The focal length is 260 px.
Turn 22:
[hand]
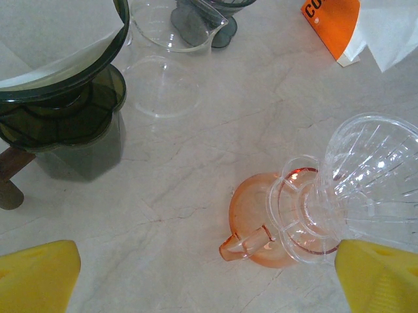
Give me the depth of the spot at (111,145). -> 11.0 inches.
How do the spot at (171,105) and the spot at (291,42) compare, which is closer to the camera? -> The spot at (171,105).
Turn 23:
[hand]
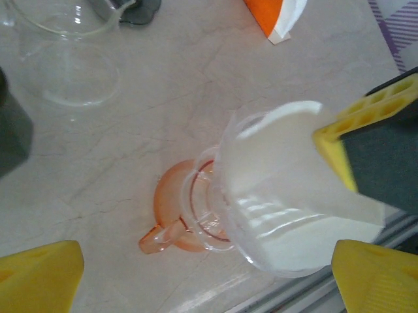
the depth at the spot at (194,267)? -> 11.3 inches.
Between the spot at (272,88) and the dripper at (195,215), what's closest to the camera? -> The dripper at (195,215).
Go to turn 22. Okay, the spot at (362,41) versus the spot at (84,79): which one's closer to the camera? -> The spot at (84,79).
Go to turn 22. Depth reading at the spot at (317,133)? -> 14.3 inches.
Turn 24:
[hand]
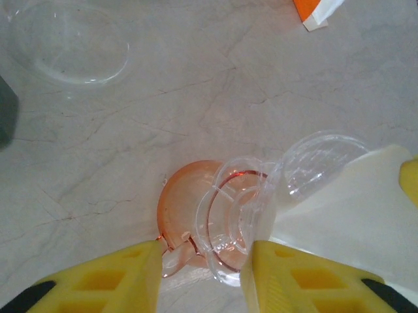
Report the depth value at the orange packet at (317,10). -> 13.6 inches.
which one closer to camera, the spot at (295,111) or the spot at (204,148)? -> The spot at (204,148).
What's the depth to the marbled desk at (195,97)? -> 11.0 inches.
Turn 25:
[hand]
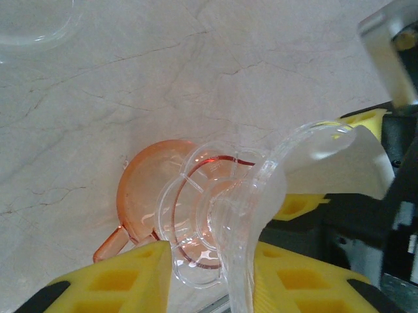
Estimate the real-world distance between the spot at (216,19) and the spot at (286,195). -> 9.0 inches.
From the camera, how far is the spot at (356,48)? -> 16.6 inches.
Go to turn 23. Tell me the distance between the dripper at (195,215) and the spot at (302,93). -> 12.3 inches.
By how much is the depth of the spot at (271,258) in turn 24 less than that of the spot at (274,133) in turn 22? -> 10.6 inches.
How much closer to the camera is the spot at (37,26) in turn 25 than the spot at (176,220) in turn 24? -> 2.4 inches.
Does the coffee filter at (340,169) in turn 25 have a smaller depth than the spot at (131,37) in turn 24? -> Yes.
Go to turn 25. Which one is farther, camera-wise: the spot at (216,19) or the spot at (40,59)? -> The spot at (216,19).
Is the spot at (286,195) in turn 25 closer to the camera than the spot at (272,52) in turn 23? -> Yes.
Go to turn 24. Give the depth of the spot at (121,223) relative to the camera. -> 9.2 inches.
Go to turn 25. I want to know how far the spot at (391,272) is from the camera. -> 3.6 inches.
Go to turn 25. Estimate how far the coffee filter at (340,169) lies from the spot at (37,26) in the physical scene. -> 8.9 inches.
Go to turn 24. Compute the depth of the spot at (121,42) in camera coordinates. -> 9.9 inches.
